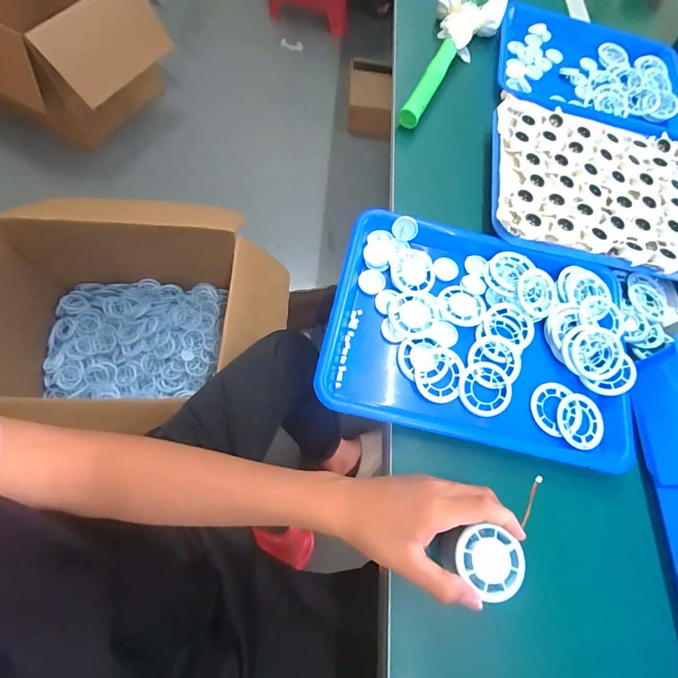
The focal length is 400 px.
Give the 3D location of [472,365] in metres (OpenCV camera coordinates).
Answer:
(0.149, 0.029, 0.425)

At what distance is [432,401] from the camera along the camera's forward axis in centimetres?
41.7

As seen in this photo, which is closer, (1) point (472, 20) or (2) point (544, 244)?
(2) point (544, 244)

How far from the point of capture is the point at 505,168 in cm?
53.7

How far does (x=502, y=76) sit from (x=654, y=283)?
1.333 ft

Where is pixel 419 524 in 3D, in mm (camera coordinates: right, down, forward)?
(66, 146, 313)

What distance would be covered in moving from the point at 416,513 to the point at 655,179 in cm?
57.8

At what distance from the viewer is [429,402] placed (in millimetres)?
418

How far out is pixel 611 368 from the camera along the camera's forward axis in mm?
416

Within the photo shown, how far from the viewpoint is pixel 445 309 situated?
45.0 centimetres

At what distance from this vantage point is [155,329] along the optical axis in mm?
1061

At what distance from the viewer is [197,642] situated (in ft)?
1.530

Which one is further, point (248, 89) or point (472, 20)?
point (248, 89)

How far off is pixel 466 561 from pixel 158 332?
946mm

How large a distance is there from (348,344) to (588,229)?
34.8 centimetres

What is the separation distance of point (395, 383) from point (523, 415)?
14.3cm

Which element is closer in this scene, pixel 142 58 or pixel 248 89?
pixel 142 58

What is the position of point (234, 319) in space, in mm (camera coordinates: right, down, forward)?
(-214, -42, 857)

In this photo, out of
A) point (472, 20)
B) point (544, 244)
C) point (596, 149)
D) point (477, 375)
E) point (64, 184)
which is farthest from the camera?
point (64, 184)

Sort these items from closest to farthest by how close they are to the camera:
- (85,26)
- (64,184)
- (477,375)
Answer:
(477,375), (85,26), (64,184)

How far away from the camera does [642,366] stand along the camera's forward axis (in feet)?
1.362

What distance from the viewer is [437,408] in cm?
41.5

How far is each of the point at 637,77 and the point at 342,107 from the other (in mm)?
1130
